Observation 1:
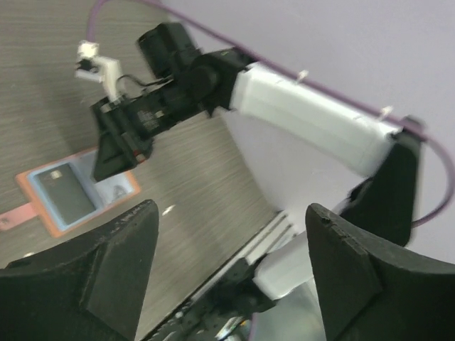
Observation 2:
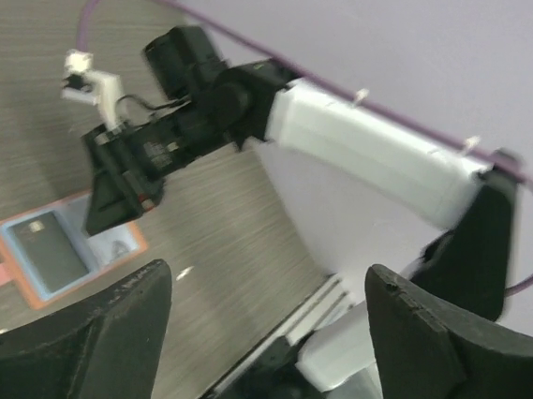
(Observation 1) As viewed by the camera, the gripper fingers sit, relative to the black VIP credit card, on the right.
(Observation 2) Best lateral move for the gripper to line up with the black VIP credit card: left.
